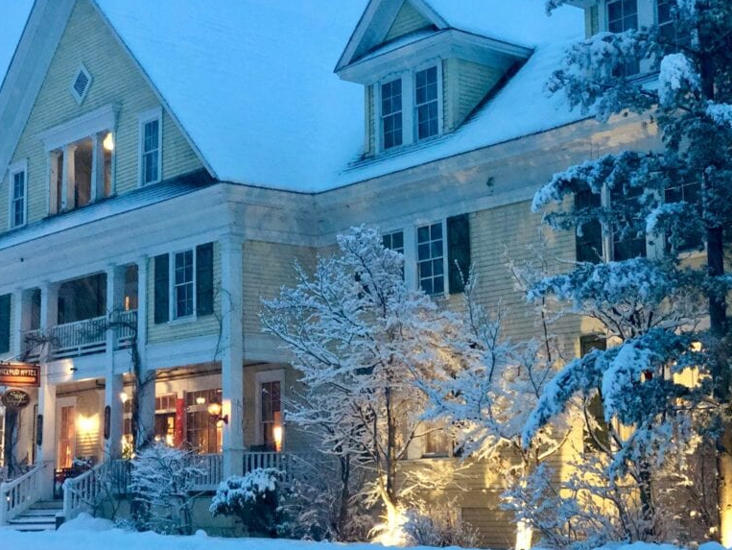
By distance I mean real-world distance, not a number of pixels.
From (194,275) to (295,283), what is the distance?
84.0 inches

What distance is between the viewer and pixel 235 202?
24.9m

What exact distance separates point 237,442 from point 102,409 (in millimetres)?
9361

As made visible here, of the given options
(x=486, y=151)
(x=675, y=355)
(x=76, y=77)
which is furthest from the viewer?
(x=76, y=77)

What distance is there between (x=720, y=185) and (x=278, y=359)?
12871 mm

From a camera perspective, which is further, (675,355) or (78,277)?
(78,277)

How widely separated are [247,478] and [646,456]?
30.3ft

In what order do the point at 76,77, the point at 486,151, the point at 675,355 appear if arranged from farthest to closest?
the point at 76,77, the point at 486,151, the point at 675,355

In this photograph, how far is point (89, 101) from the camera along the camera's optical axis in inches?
1169

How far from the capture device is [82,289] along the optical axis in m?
33.1

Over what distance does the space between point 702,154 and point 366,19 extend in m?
11.5

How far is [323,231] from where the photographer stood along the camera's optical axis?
1038 inches

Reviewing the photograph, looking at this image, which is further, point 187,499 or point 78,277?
point 78,277

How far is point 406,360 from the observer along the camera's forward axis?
19.8m

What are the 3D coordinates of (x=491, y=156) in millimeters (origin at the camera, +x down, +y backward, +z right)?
(-2058, -22000, 2190)

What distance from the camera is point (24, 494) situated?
95.5 ft

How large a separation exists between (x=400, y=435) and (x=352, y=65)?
25.9 ft

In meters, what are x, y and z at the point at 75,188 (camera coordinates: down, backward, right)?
(-2.12, -30.62, -7.13)

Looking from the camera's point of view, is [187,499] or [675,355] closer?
[675,355]

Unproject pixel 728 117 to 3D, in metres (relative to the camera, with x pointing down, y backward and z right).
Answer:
(-1.78, -14.37, 4.10)

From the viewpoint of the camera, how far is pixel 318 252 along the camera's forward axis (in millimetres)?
26481

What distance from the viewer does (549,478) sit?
18127mm

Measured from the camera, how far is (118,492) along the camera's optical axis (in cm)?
2637
